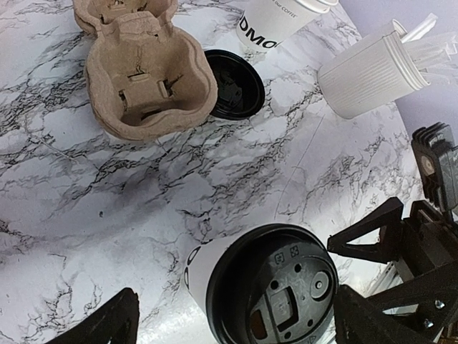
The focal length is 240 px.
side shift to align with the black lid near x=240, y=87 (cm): 0.7 to the right
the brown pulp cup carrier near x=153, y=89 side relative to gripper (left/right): left
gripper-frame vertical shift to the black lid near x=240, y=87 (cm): 6.9 up
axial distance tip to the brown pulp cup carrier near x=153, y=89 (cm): 16.6
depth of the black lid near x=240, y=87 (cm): 27.5
